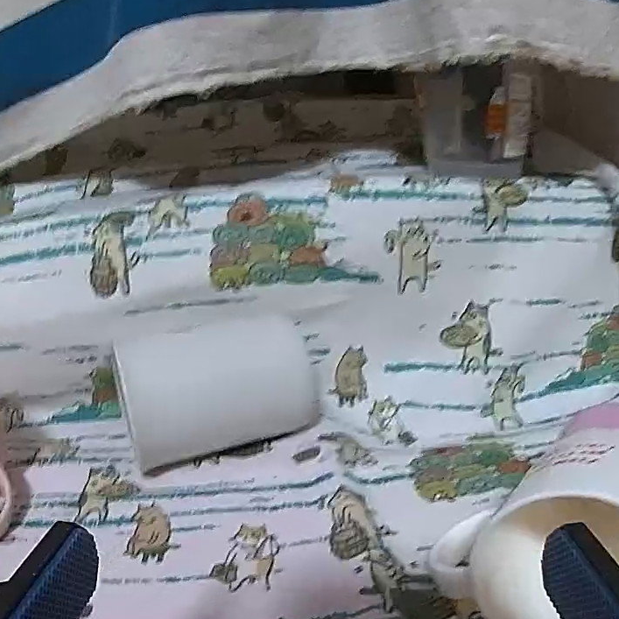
how wide the white cup is?
(a) 15.3 cm (b) 7.4 cm
(b)
Check the length of the white cup.
(a) 11.2 cm (b) 23.9 cm (c) 5.2 cm (d) 2.4 cm
(a)
Find the depth of the white cup.
(a) 28.9 cm (b) 17.5 cm
(a)
